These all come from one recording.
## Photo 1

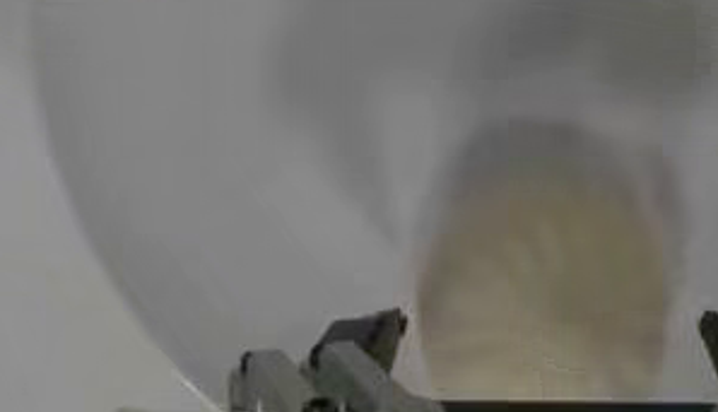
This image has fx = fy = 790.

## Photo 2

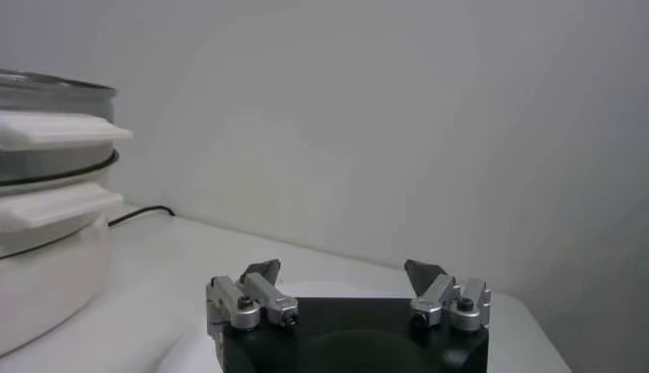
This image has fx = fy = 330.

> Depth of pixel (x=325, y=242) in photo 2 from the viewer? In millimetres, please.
556 millimeters
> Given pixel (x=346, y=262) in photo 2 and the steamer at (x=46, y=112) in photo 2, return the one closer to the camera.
the steamer at (x=46, y=112) in photo 2
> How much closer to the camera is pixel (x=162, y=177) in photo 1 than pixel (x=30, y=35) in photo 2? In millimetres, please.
345 millimeters
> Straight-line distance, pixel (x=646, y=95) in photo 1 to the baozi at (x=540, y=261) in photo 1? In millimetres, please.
64 millimeters
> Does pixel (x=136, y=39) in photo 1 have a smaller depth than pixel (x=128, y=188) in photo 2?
yes
